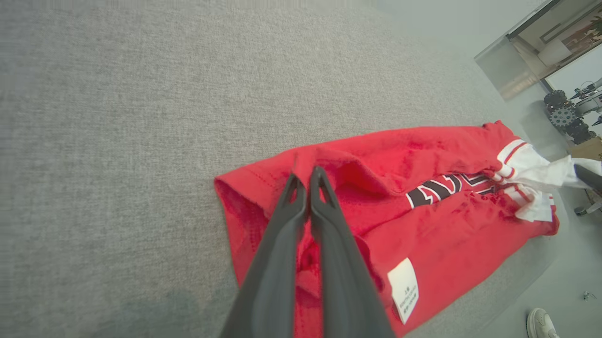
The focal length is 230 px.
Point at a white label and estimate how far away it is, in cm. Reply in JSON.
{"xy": [402, 275], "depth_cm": 15.2}
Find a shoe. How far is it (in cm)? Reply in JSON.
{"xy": [540, 326], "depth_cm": 68.2}
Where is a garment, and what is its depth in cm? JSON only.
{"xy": [433, 196], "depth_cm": 20.4}
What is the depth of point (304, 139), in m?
0.170
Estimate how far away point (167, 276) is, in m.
0.107
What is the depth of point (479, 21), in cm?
82.2
